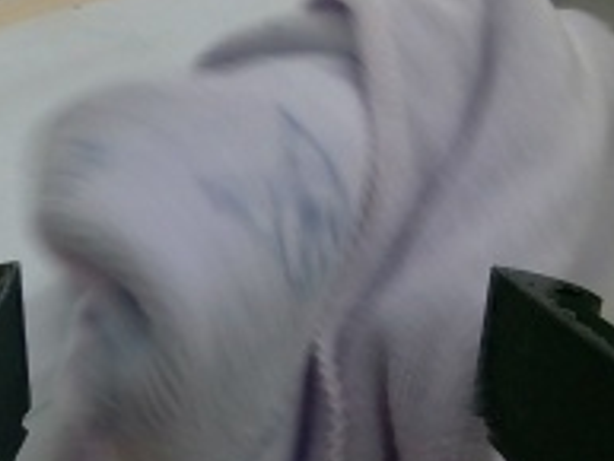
the spot at pixel [179, 7] to the spot at pixel [109, 61] straight line (cm): 9
the spot at pixel [49, 399] depth value (cm): 21
3D distance between the spot at pixel [49, 399] and the spot at pixel [132, 11] (cm): 30
the spot at pixel [109, 61] depth (from camera) (cm): 39
the spot at pixel [179, 7] z-depth (cm): 46
the spot at pixel [132, 11] depth estimate (cm): 44
